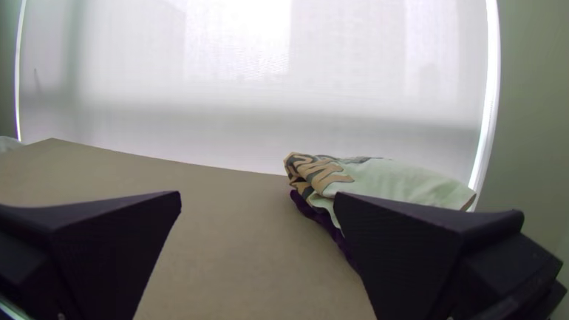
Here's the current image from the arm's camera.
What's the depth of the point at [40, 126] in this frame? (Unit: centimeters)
69.0

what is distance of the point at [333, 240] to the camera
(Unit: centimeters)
34.6

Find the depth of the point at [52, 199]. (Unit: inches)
12.3

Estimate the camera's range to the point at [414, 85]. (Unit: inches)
22.5

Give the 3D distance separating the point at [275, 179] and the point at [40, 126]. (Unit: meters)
1.023

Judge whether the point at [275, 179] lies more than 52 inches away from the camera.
no

